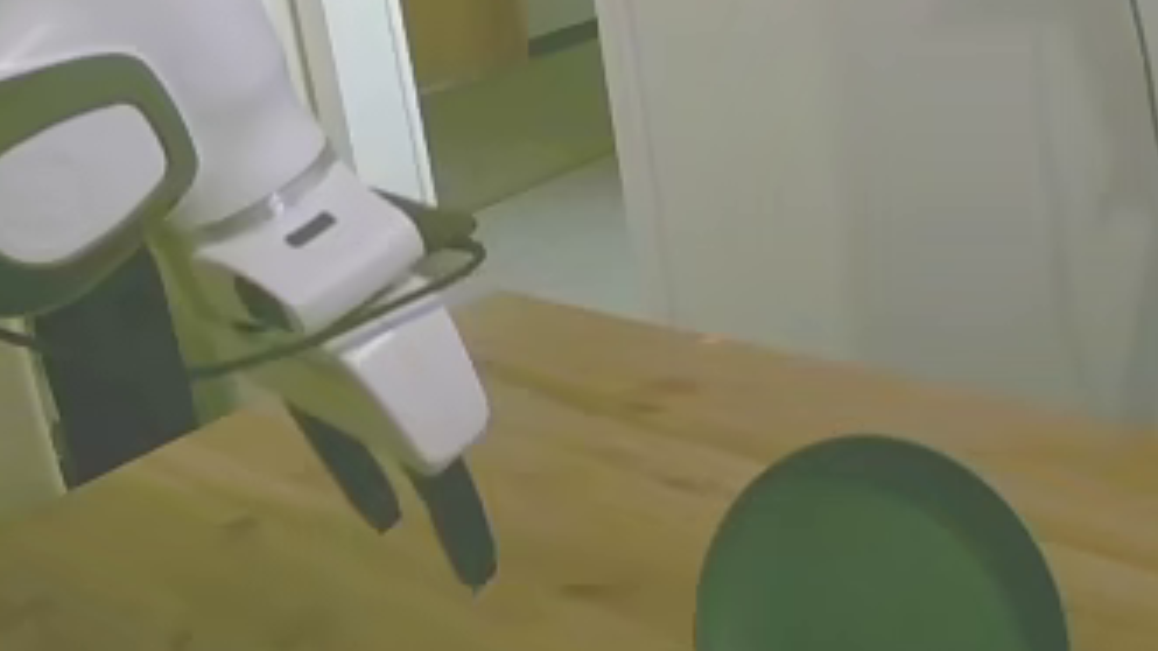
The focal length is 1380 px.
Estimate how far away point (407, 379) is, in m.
0.558
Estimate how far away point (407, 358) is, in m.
0.559
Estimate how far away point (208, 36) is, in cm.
54.3
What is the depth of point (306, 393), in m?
0.646
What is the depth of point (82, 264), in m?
0.499
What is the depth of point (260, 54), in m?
0.562
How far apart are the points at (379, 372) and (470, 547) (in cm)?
13.8
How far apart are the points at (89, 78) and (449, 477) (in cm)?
24.0
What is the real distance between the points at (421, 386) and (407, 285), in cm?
4.2
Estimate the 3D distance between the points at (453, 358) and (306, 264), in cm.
7.1
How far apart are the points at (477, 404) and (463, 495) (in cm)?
7.7
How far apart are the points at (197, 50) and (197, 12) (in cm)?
1.5
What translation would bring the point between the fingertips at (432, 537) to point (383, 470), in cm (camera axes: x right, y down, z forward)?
-3.0, -2.8, 2.3
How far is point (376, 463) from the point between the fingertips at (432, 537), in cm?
5.0
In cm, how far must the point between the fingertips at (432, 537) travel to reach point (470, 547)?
5.4
